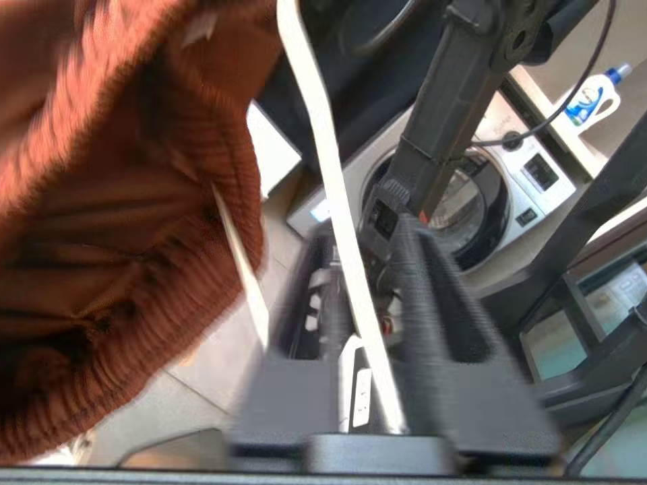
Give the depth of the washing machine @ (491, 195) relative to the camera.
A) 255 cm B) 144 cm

B

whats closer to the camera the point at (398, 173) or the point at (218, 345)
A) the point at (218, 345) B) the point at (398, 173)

B

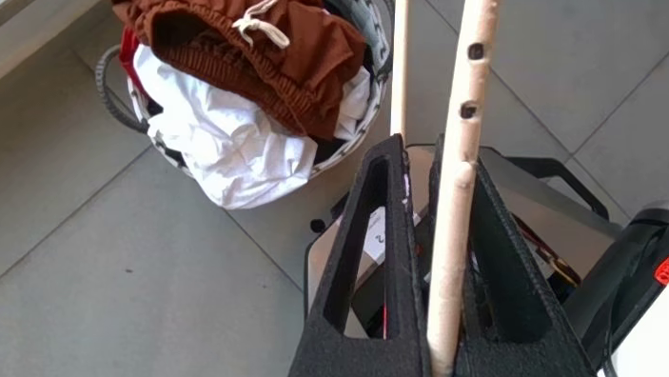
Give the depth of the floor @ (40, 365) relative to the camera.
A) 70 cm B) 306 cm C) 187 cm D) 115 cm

D

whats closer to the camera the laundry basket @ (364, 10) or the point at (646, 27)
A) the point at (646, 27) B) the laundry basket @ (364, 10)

B

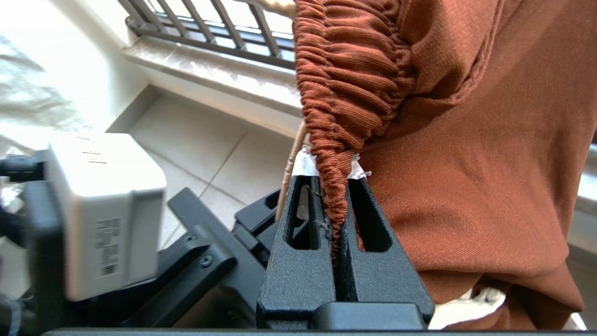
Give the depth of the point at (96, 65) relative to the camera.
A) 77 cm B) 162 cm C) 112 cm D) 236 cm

C

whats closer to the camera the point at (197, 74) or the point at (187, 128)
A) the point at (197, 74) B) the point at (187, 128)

A

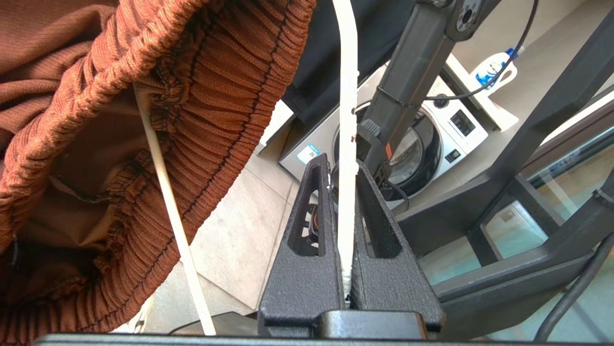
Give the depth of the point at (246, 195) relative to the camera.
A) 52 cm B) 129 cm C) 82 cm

B

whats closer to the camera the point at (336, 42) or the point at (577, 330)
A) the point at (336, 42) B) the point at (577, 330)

A

